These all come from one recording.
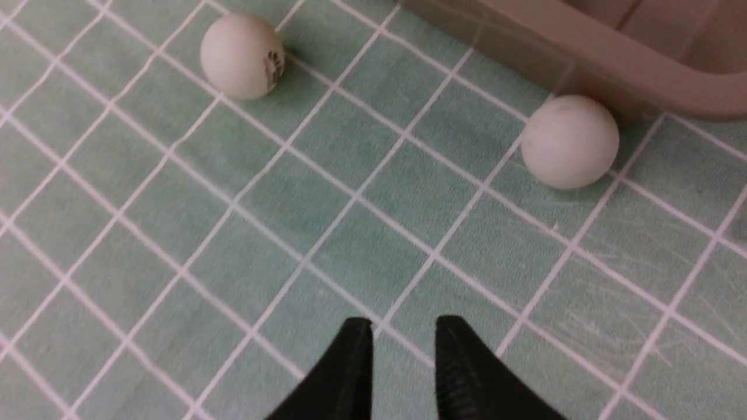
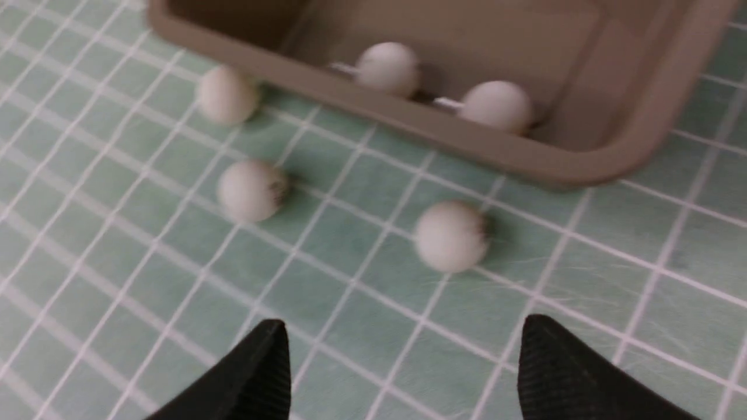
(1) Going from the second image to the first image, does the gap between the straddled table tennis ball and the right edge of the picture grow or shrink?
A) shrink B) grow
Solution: A) shrink
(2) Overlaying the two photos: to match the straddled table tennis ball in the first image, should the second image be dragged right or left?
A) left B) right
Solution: B) right
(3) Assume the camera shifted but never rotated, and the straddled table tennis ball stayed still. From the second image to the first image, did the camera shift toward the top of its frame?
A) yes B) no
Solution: B) no
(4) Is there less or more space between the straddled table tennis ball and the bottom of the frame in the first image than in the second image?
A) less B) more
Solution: B) more
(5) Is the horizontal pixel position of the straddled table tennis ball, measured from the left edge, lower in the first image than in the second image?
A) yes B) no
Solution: B) no
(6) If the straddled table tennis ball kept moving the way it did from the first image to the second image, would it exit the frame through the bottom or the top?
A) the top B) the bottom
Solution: B) the bottom
